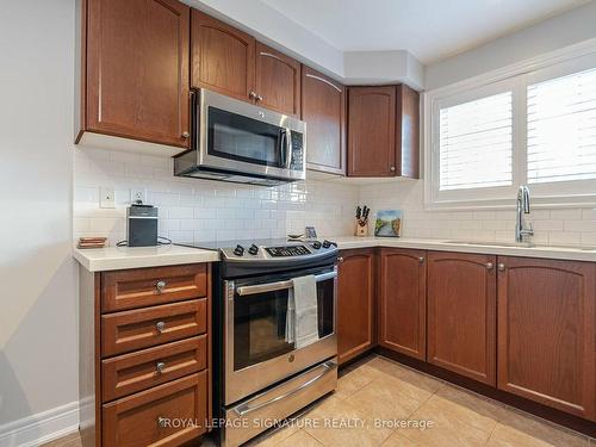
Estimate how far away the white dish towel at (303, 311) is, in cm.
169.3
